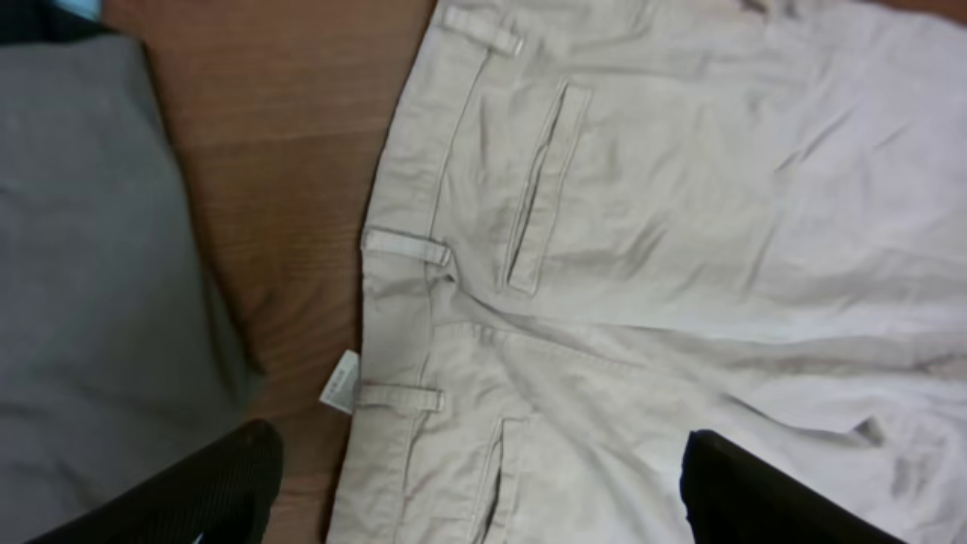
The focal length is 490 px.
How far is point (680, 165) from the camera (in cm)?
34.3
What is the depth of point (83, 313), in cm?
25.7
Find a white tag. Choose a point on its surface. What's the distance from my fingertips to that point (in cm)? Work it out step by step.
Where the fingertips would meet: at (480, 447), depth ≈ 9.5 cm
White tag: at (337, 395), depth ≈ 31.7 cm
Ahead = object depth − fingertip depth = 31.7 − 9.5 = 22.2 cm
Right of the fingertips ≈ -9.5 cm
Down from the fingertips ≈ 4.5 cm
Distance = √(ahead² + right² + down²) = √(22.2² + (-9.5)² + 4.5²) = 24.6 cm
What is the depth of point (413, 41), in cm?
30.7
